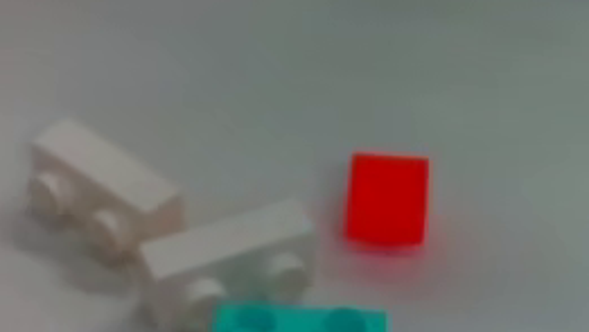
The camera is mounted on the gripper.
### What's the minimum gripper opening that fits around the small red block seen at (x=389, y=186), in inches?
Measured across, the small red block seen at (x=389, y=186) comes to 0.6 in.

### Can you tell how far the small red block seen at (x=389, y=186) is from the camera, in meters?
From the lens, the small red block seen at (x=389, y=186) is about 0.270 m away.

